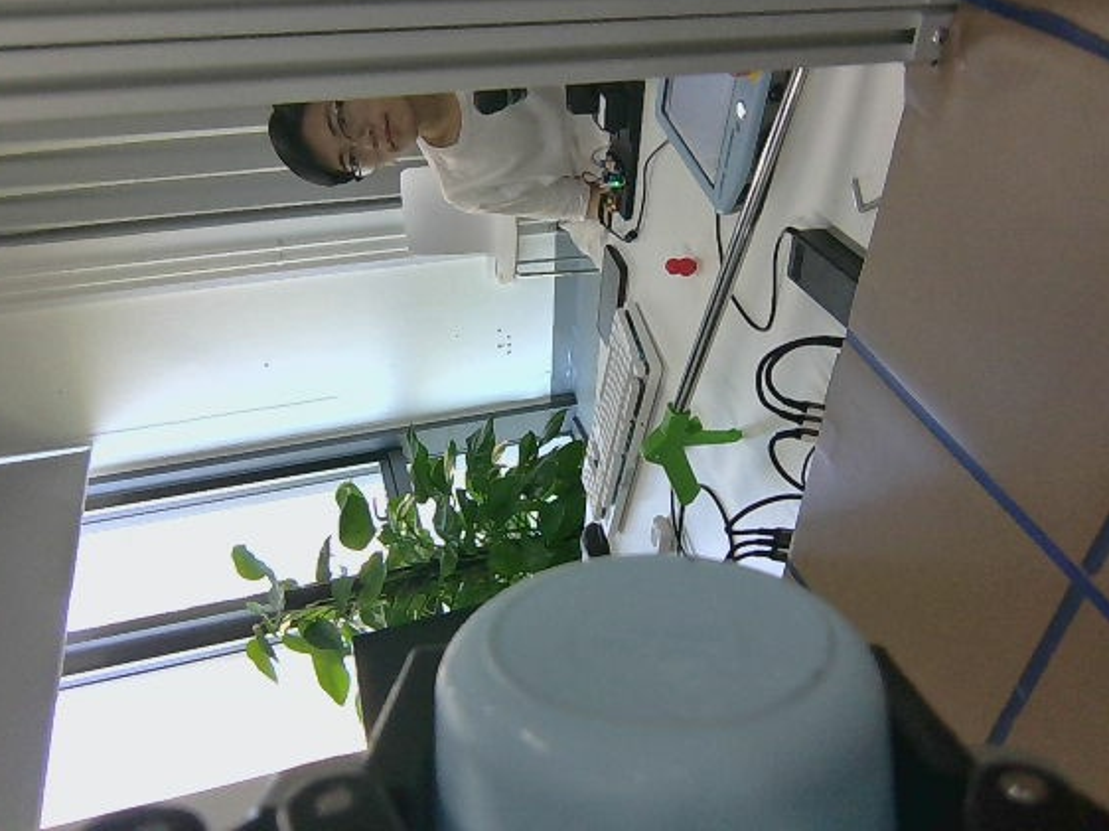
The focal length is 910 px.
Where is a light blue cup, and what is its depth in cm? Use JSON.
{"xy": [642, 693], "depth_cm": 11.1}
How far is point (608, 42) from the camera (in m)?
0.45
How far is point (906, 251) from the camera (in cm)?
58.9
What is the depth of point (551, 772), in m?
0.10
